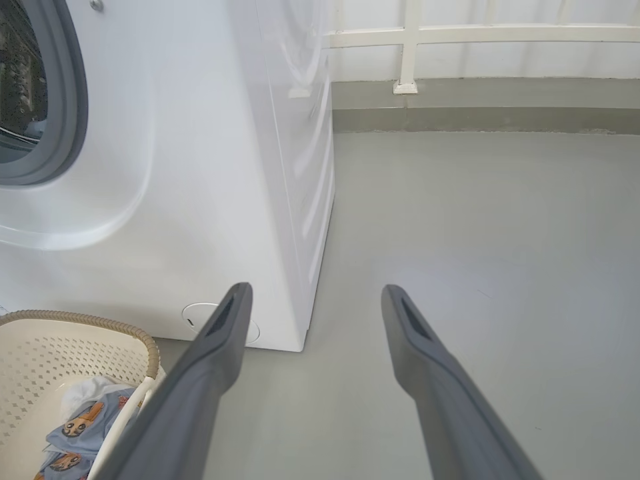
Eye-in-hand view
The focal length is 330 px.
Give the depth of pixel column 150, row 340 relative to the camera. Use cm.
35.9 centimetres
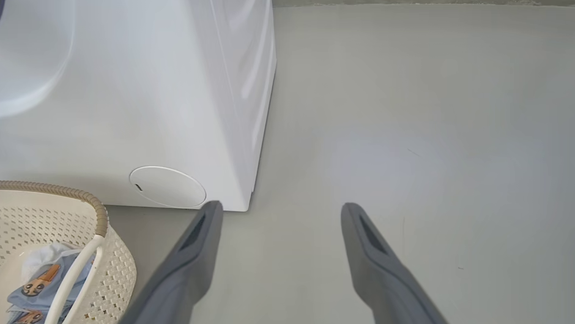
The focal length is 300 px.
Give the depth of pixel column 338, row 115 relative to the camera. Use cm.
60.3 centimetres
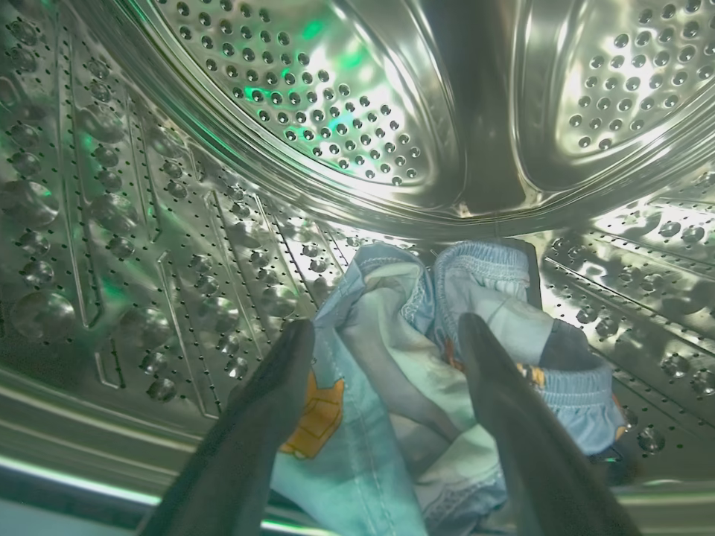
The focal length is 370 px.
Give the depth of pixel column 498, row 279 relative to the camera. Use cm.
18.0 centimetres
